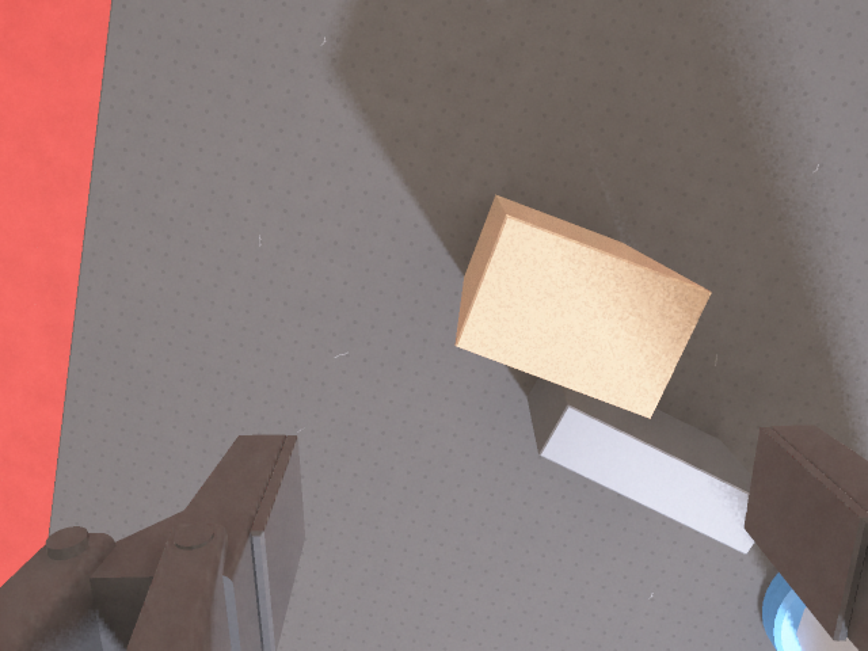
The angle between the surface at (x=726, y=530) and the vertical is 90°.
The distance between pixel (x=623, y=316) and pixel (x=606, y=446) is 10 cm.
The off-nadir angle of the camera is 14°.
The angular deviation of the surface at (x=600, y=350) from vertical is 90°.
